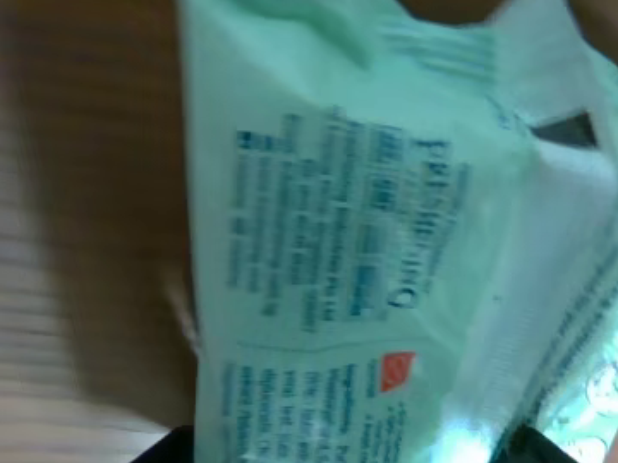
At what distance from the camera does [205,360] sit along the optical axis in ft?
0.29

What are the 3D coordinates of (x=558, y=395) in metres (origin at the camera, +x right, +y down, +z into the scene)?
(0.046, 0.030, 0.098)

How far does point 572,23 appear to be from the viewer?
0.268 ft

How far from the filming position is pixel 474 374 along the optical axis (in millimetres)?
93

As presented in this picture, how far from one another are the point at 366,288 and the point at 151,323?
3.6 cm

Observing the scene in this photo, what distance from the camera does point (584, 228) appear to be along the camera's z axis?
0.09 meters

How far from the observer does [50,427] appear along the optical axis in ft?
0.32

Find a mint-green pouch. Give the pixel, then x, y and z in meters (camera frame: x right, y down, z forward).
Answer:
[381, 208], at (0.011, -0.003, 0.081)

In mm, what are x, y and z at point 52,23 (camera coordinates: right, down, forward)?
(-34, -28, 78)

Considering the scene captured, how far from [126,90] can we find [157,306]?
34mm

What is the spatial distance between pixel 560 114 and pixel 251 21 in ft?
0.16

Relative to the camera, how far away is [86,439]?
9.9cm

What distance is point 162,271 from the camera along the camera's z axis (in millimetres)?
91

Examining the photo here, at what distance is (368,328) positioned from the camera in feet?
0.28

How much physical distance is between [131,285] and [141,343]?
11 millimetres
